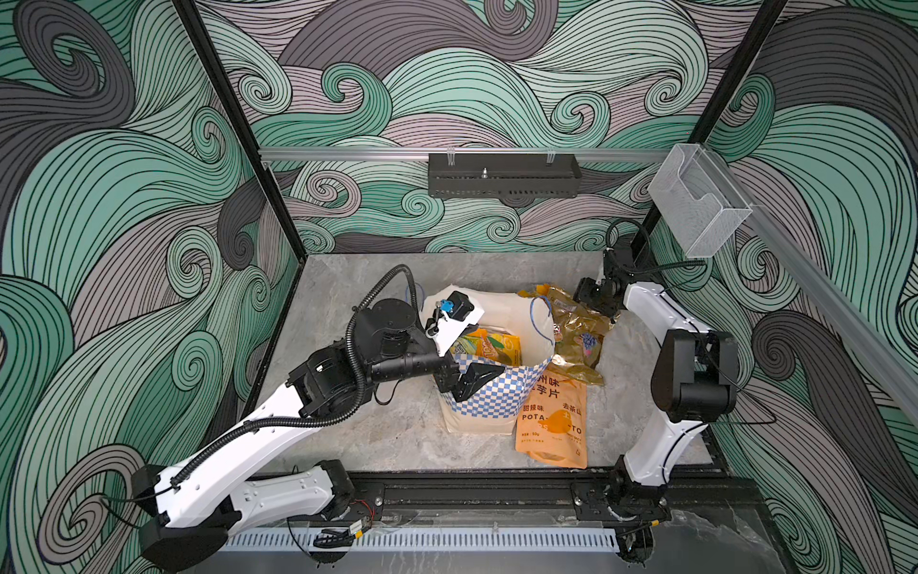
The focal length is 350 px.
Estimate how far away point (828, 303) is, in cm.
60.6
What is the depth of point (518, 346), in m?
0.944
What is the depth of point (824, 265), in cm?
64.4
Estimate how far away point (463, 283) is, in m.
1.166
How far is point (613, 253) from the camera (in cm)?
78.0
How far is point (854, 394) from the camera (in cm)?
59.4
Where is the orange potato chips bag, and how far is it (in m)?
(555, 402), 0.866 m
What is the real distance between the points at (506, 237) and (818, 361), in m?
0.833
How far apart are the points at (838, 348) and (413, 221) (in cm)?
104.6
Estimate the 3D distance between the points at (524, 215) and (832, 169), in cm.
70.6
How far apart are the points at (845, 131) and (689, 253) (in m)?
0.328
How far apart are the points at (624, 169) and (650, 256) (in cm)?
33.5
